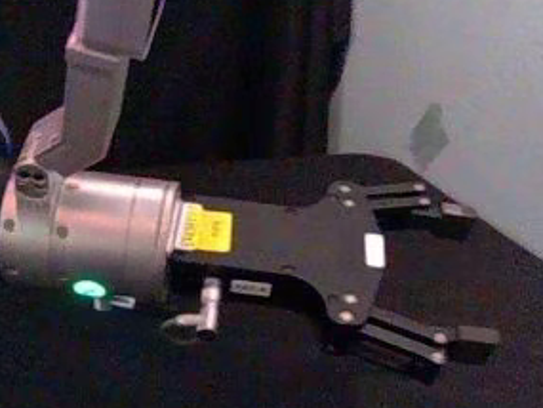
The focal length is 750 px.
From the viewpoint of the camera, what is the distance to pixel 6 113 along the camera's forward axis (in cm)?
88.3

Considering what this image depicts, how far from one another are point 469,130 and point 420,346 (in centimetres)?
45.8

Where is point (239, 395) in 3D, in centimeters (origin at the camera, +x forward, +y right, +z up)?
(45.0, -2.0, -11.7)

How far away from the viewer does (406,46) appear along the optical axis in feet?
2.720

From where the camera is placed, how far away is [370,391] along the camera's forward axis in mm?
463

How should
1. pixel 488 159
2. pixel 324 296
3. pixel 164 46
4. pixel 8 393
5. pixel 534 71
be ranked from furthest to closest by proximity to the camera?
pixel 164 46 → pixel 488 159 → pixel 534 71 → pixel 8 393 → pixel 324 296

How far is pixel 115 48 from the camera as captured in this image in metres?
0.253

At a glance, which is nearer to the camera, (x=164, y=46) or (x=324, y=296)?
(x=324, y=296)

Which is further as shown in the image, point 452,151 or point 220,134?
point 220,134

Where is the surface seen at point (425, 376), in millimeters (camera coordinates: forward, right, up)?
(321, 67, -75)

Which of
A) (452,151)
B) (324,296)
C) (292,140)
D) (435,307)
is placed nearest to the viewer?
(324,296)

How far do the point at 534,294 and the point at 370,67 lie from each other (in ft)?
1.328

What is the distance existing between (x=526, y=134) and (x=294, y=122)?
37.2 centimetres

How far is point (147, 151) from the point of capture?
962 millimetres

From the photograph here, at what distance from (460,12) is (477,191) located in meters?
0.173

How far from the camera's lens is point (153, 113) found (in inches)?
37.37

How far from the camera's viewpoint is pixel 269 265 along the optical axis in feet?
1.096

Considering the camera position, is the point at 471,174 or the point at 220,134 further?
the point at 220,134

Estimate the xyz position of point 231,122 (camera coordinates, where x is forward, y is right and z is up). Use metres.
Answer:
(0.992, -0.052, 0.105)

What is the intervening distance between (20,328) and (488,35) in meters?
0.480

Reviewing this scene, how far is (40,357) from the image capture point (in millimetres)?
470

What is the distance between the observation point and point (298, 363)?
1.596 ft

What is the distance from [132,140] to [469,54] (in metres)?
0.432
